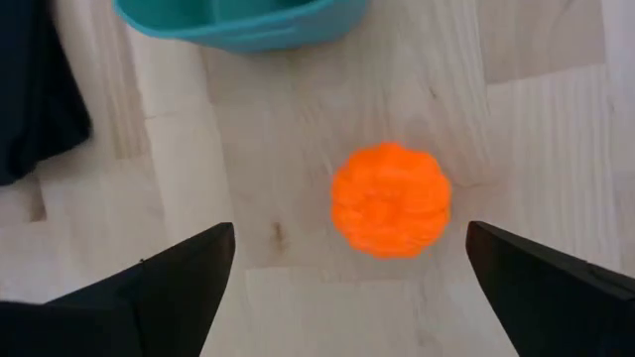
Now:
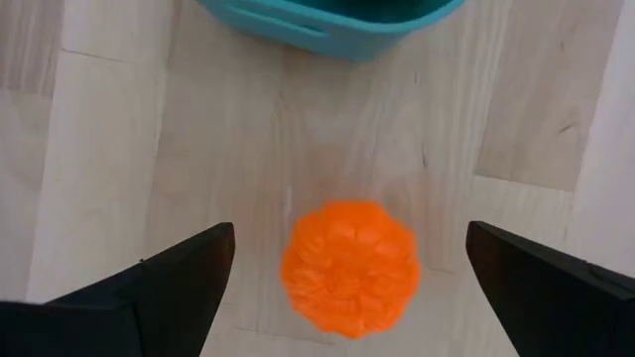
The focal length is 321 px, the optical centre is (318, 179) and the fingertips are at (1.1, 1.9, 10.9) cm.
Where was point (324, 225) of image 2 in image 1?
[350, 172]
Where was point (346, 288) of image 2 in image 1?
[383, 215]
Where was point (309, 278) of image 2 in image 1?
[351, 217]
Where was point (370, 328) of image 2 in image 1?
[418, 243]
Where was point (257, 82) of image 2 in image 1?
[276, 87]
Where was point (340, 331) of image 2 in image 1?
[394, 253]
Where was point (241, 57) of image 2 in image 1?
[259, 72]
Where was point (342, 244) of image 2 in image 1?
[368, 182]
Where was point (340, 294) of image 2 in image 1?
[380, 222]
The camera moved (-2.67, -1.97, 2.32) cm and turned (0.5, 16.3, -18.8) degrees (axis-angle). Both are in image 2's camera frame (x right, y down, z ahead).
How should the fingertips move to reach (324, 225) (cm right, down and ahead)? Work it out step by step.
Same point in image 1: (350, 172)
Lens distortion: small
With the camera's turn undone = (350, 172) rotated by (-0.5, -16.3, 18.8) degrees = (260, 170)
Shift in x = 260 - 324 = -64 px
Pixels from centre = 260 - 318 = -58 px
Depth = (focal length * move right - pixels from centre * move ahead) / shift = (321 * (-2.67) - (-58) * 2.32) / (-64) = (-857.07 - (-134.56)) / (-64) = -722.51 / (-64) = 11.3 cm
Right of the camera = (x - centre x) * depth / focal length = (324 - 318) * 11.3 / 321 = 0.2 cm
Down from the camera = (y - centre y) * depth / focal length = (225 - 179) * 11.3 / 321 = 1.6 cm
Offset = (right, down, depth) - fingertips = (0.2, 1.6, 11.3) - (1.1, 1.9, 10.9) = (-0.9, -0.3, 0.4) cm
If I closed now, would that point be between the fingertips? yes
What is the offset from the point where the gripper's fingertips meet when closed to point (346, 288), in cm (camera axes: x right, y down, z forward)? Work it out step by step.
Same point in image 1: (383, 215)
Lens distortion: small
With the camera's turn undone = (383, 215) rotated by (-0.5, -16.3, 18.8) degrees = (277, 221)
Shift in x = 277 - 346 = -69 px
Pixels from centre = 277 - 318 = -41 px
Depth = (focal length * move right - pixels from centre * move ahead) / shift = (321 * (-2.67) - (-41) * 2.32) / (-69) = (-857.07 - (-95.12)) / (-69) = -761.95 / (-69) = 11.0 cm
Right of the camera = (x - centre x) * depth / focal length = (346 - 318) * 11.0 / 321 = 1.0 cm
Down from the camera = (y - centre y) * depth / focal length = (288 - 179) * 11.0 / 321 = 3.7 cm
Offset = (right, down, depth) - fingertips = (1.0, 3.7, 11.0) - (1.1, 1.9, 10.9) = (-0.1, 1.8, 0.1) cm
If I closed now, would that point be between the fingertips? maybe
